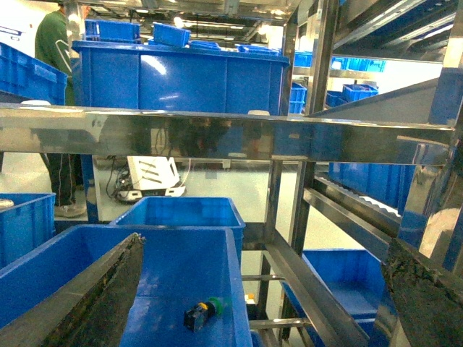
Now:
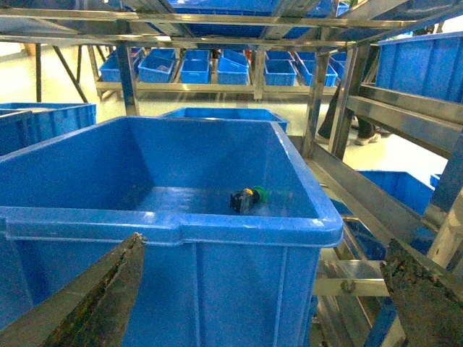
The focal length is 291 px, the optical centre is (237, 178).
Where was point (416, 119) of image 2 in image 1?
[360, 226]
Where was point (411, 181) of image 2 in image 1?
[371, 260]
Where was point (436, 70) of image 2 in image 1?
[375, 172]
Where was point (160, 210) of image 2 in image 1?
hidden
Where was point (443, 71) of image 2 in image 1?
[380, 175]
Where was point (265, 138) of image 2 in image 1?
[220, 246]
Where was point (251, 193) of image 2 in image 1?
[205, 308]
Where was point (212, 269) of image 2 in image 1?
out of view
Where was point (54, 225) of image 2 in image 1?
out of view
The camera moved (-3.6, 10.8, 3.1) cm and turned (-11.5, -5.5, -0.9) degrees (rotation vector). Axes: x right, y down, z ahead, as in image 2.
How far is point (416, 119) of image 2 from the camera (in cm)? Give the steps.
Same point in image 1: (360, 226)
Lens distortion: small
Without the rotation = (360, 226) rotated by (11.5, 5.5, 0.9) degrees = (392, 170)
Parallax in y = 170 − 119 = 51 px
Pixels from centre = 170 − 178 = -8 px
Depth = (focal length × move down − pixels from centre × move ahead) / parallax = (291 × 10.8 − (-8) × 3.1) / 51 = (3142.8 − (-24.8)) / 51 = 3167.6 / 51 = 62.1 cm
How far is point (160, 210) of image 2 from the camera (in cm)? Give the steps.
Same point in image 1: hidden, so can't triangulate
Depth by eye ≈ 59.1 cm
